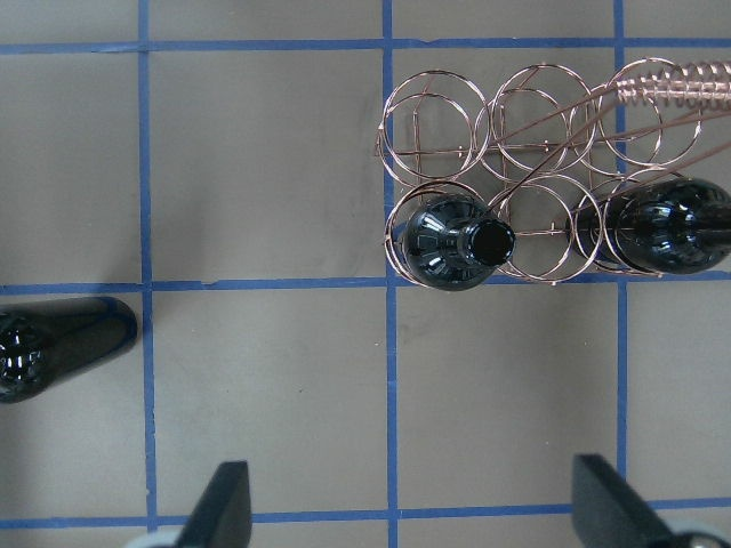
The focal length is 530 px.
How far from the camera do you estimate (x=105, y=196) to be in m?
0.53

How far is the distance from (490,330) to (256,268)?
0.25 meters

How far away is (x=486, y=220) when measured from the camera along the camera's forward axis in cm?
28.0

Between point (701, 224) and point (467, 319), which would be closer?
point (701, 224)

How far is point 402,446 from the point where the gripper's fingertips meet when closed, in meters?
0.40

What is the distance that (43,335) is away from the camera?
0.38 metres

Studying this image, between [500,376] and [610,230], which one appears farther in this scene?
[500,376]

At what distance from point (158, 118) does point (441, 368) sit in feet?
1.25

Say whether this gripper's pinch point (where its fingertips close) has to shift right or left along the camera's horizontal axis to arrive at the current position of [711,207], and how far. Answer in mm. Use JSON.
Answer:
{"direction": "right", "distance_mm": 220}

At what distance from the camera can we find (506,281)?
1.771ft

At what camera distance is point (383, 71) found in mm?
532

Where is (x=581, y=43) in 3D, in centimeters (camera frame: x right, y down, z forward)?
(21.4, -23.1, 53.7)

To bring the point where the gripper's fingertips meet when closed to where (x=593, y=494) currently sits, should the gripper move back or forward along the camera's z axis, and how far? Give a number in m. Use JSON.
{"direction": "back", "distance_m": 0.028}

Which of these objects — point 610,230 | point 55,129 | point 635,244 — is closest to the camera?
point 635,244

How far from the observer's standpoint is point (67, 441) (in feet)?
1.75

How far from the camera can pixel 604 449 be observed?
1.795ft

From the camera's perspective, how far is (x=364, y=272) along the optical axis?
1.759 ft

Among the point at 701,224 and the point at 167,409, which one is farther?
the point at 167,409

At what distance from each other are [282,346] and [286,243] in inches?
4.11

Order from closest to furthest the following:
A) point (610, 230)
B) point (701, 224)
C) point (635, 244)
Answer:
point (701, 224)
point (635, 244)
point (610, 230)

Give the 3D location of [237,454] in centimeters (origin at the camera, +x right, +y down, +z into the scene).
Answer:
(-13.8, 18.8, 53.7)

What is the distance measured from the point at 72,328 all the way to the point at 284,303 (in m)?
0.19

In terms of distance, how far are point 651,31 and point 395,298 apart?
1.244 feet

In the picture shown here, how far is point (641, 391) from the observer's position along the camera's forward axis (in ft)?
1.79

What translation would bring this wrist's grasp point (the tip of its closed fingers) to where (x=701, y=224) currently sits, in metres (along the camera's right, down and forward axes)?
(0.213, -0.092, 0.198)

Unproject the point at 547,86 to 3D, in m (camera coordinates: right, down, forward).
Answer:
(0.178, -0.188, 0.536)

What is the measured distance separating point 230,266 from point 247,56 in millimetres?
211
